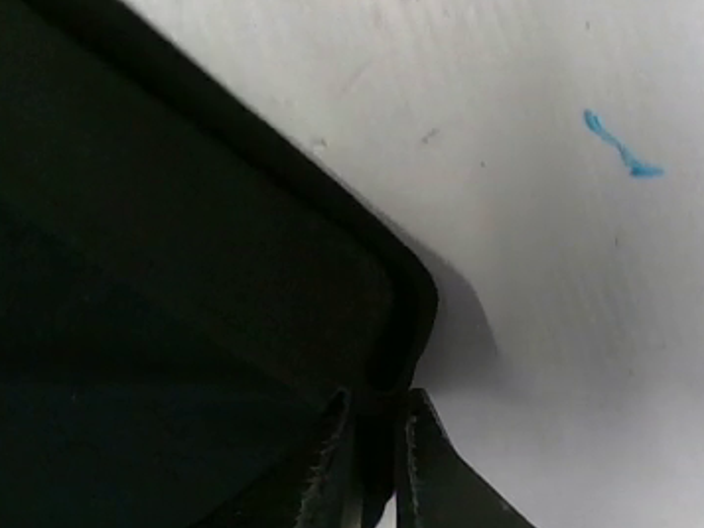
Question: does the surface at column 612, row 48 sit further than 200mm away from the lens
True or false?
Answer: false

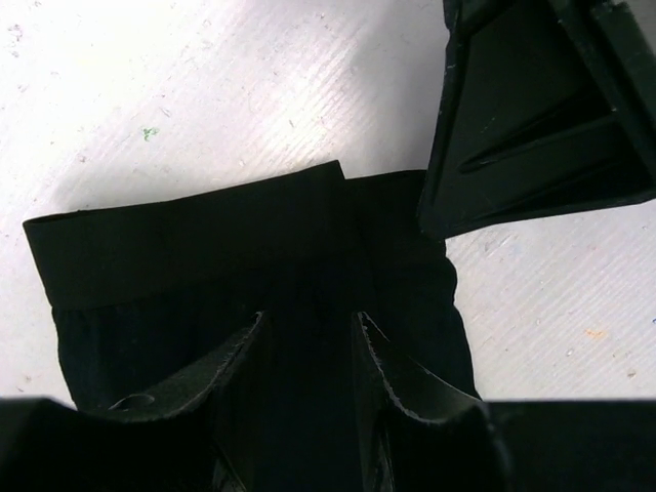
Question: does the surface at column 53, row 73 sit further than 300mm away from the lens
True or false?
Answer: false

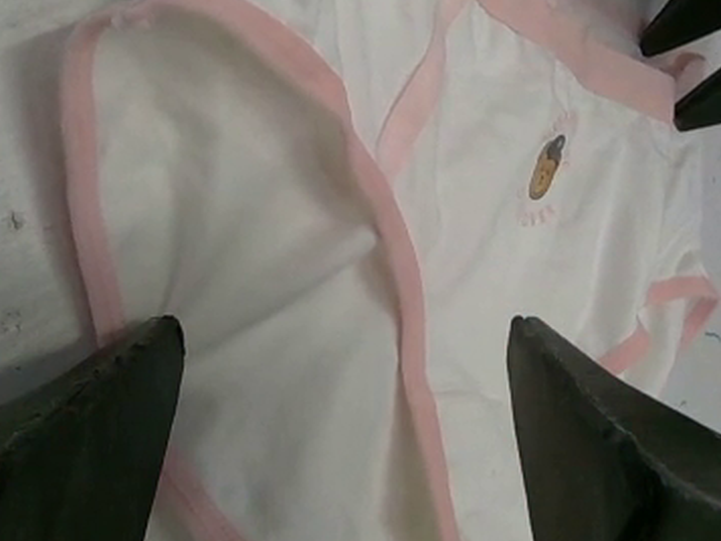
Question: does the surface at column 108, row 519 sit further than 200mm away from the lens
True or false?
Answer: false

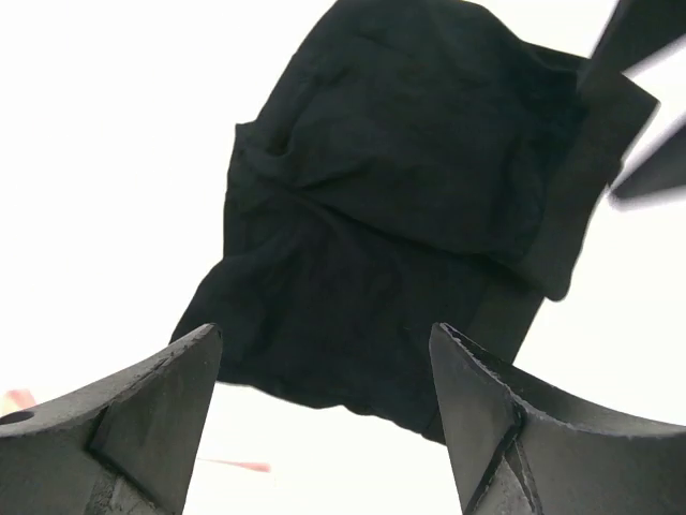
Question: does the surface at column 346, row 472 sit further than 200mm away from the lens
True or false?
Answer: true

